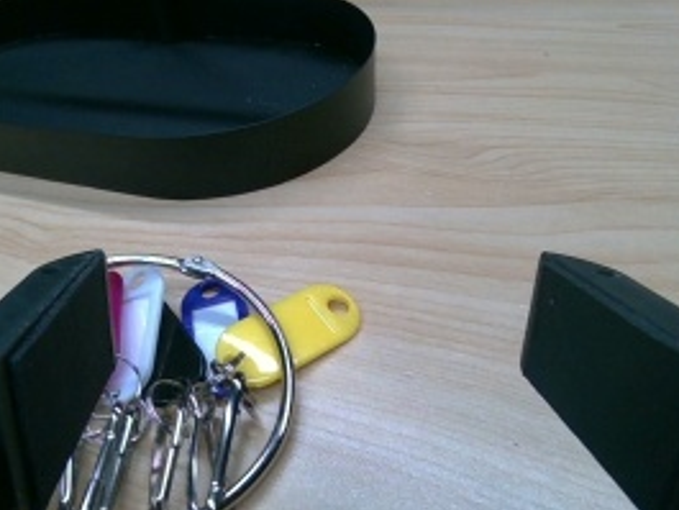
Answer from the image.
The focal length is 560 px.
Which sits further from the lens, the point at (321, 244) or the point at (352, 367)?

point at (321, 244)

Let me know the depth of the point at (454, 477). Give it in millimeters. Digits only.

138

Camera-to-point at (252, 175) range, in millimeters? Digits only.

221

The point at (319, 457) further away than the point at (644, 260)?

No

